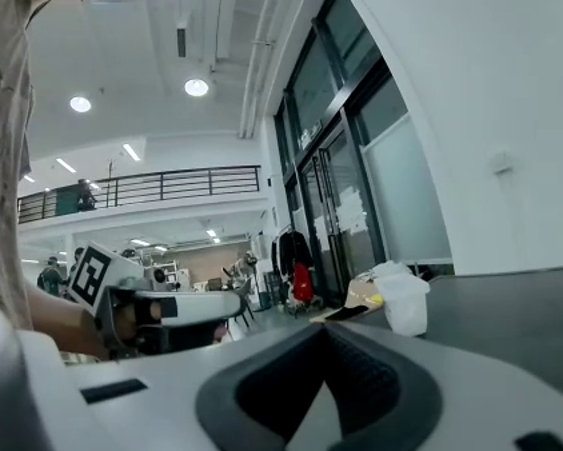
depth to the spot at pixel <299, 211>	397.3 cm.
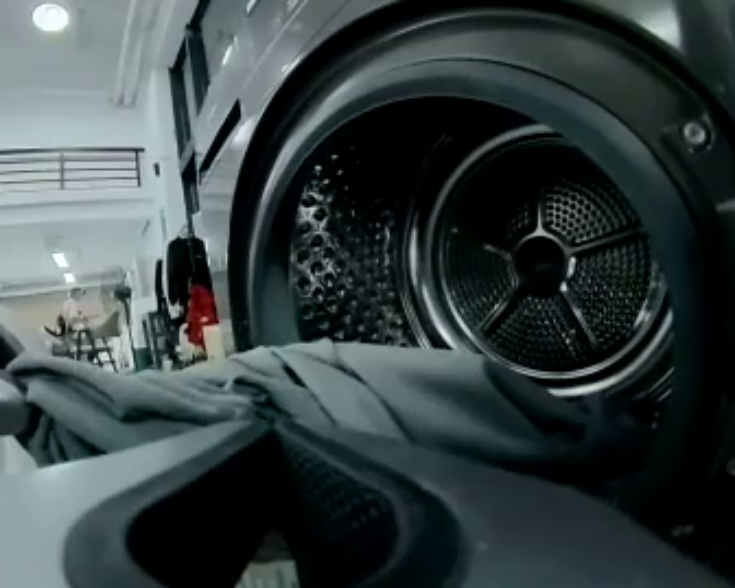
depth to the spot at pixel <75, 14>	237.2 cm.
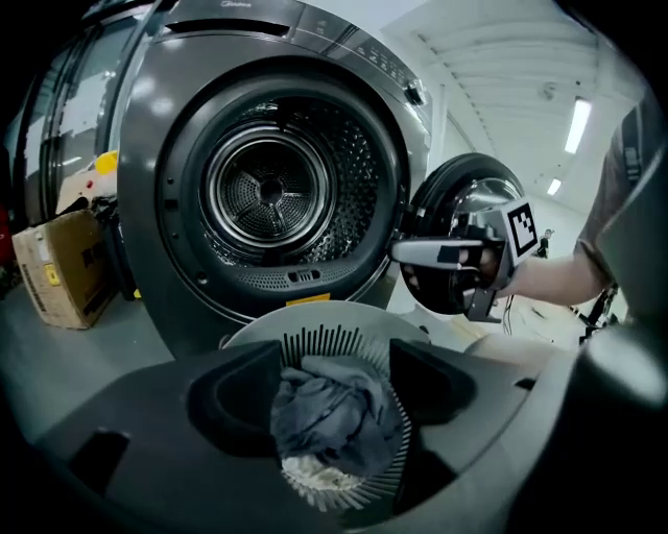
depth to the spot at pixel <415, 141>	28.0 cm.
